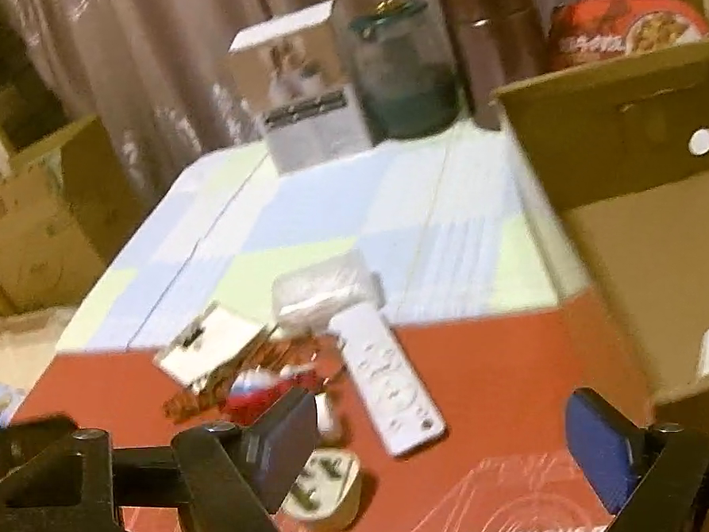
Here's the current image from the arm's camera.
Tell me whether the white remote has to head closer to the camera or farther from the camera to reach the brown cardboard box at 48,229. Answer in JSON. -> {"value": "farther"}
Image-space vertical direction of the white remote relative to the brown cardboard box at 48,229: up or down? Answer in JSON. -> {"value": "down"}
Relative to the brown cardboard box at 48,229, tell me if the white remote is right or left in the image. Answer in JSON. -> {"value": "right"}
Would a finger opening of 20 millimetres be wide enough for the white remote? Answer in JSON. -> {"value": false}
